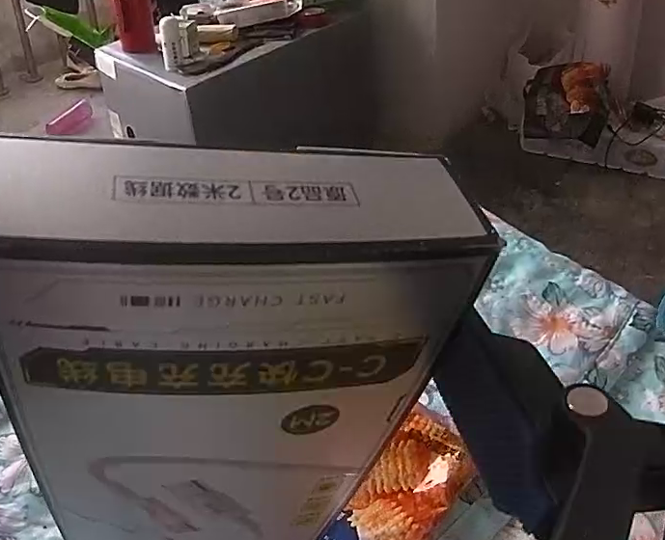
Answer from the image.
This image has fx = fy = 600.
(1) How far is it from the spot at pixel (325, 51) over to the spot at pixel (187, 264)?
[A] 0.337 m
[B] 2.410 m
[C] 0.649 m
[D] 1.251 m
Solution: D
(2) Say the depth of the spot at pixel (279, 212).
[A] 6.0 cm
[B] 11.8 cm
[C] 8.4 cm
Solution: C
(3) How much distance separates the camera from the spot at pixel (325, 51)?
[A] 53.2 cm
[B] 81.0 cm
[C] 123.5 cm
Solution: C
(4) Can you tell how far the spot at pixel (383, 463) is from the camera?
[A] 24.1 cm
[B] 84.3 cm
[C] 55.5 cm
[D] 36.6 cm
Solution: D
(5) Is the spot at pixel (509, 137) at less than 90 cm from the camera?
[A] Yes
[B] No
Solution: B
